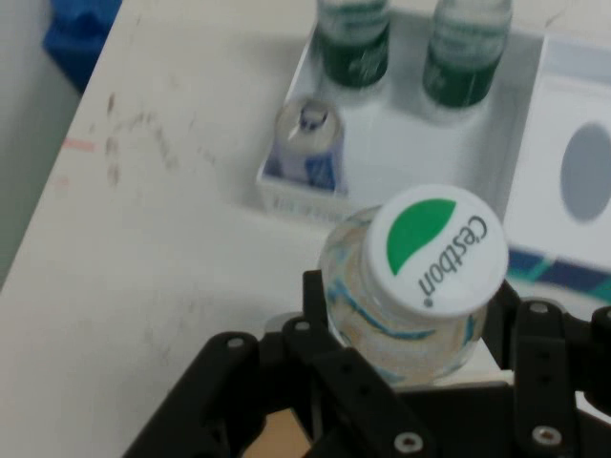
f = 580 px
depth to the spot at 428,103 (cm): 52.5
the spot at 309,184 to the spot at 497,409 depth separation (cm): 33.6
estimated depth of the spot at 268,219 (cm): 52.9
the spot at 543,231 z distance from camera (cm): 42.6
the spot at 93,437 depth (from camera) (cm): 47.2
